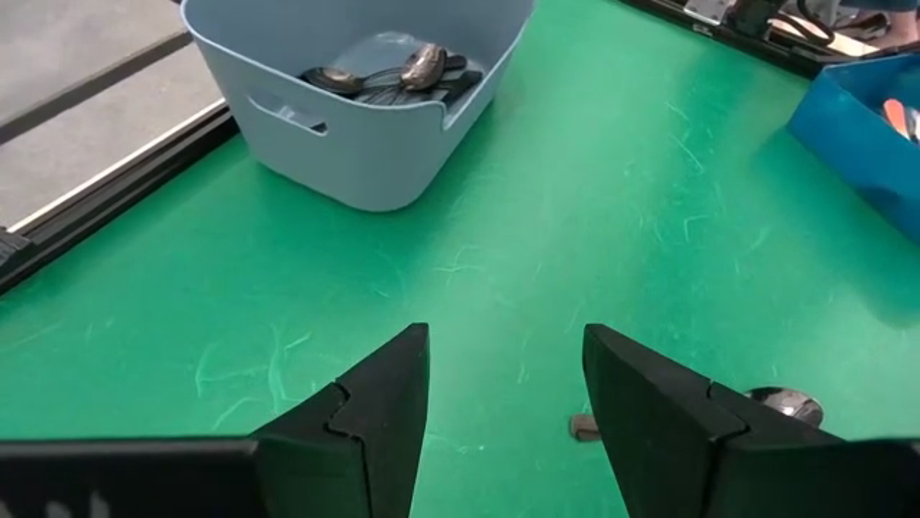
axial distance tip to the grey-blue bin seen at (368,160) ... 8.4 inches
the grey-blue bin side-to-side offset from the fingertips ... left: 2.9 inches
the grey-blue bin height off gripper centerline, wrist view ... up: 0.6 inches
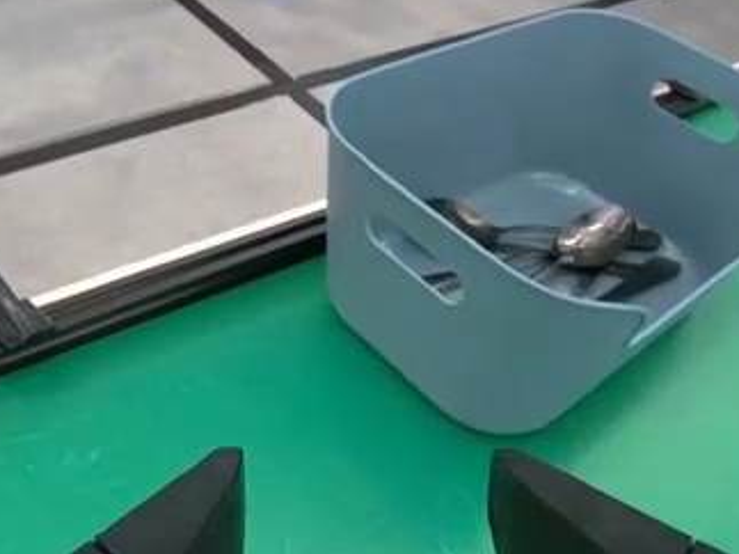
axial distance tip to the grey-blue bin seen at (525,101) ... 16.2 inches
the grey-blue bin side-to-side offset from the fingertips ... right: 5.3 inches
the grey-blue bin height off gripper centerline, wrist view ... up: 1.8 inches
